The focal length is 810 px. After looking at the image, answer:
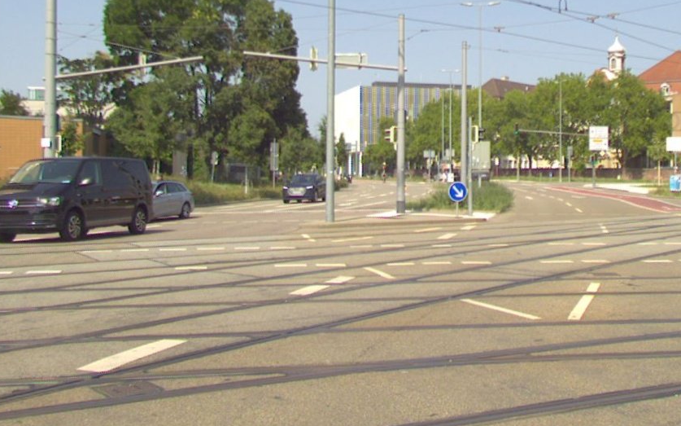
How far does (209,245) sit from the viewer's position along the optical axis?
17029mm

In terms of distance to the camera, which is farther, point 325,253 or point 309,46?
point 309,46

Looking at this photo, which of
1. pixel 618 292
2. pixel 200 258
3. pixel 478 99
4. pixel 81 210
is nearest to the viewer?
pixel 618 292

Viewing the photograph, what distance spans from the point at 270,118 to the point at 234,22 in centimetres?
997

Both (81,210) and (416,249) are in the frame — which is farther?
(81,210)

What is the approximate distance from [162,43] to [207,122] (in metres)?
11.8

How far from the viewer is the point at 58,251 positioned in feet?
52.7

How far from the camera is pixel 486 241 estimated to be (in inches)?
682

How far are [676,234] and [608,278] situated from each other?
9222mm

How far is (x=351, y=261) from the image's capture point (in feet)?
44.5

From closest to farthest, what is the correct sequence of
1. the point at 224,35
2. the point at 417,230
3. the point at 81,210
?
the point at 81,210
the point at 417,230
the point at 224,35

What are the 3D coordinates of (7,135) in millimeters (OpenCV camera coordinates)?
(-22166, -5081, 55938)

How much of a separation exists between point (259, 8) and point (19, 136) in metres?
24.6

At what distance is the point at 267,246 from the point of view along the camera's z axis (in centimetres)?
1659

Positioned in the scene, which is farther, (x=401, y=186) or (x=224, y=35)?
(x=224, y=35)

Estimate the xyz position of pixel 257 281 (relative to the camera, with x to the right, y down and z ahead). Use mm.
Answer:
(-1106, 887, 11204)

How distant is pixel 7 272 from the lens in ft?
41.6

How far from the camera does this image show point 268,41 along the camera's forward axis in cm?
6979

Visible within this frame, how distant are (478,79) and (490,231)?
107 feet

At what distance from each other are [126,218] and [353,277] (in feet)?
36.0

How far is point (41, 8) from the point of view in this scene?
3192 centimetres

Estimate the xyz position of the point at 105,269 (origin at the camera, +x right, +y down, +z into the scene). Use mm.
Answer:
(-3655, 833, 13111)

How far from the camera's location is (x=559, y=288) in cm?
1011
